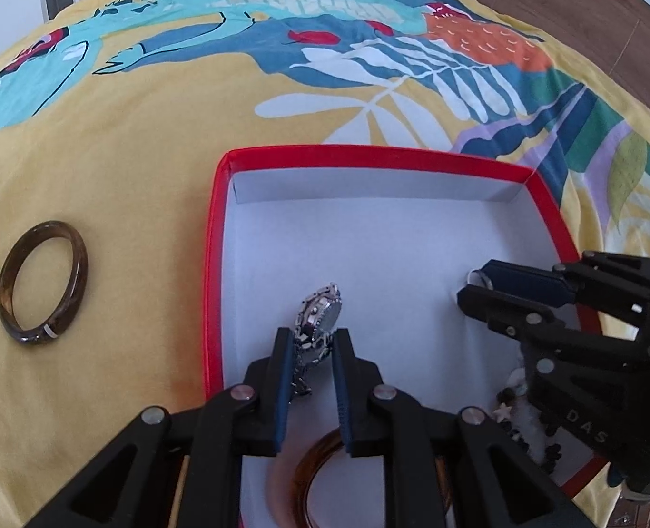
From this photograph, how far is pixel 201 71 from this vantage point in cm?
19.6

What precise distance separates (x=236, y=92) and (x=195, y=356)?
186 millimetres

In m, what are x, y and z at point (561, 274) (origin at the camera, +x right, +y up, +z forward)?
(0.124, -0.006, 0.116)

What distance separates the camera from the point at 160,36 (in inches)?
9.13

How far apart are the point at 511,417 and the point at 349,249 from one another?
0.130 m

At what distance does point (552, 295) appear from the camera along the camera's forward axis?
0.385 feet

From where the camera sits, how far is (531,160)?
227 mm

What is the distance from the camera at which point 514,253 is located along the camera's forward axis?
0.563ft

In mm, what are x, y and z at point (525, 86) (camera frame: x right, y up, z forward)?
(304, 262, 299)

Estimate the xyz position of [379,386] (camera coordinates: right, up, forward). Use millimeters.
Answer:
(16, -36, 80)

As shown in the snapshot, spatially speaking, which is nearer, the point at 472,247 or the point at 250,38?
the point at 472,247

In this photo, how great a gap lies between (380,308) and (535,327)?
0.074 metres

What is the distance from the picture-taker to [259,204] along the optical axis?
0.494 ft

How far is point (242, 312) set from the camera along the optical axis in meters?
0.124

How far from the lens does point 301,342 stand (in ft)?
0.374

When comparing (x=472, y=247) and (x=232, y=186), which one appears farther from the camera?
(x=472, y=247)

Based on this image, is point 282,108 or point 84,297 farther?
point 282,108

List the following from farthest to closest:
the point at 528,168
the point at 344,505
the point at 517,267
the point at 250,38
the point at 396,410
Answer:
the point at 250,38 > the point at 528,168 > the point at 517,267 > the point at 344,505 > the point at 396,410

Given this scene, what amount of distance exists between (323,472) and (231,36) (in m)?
0.383

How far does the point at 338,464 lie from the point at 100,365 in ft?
0.371

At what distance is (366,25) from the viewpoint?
1.043ft

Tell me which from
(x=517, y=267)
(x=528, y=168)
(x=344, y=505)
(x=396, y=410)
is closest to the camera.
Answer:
(x=396, y=410)
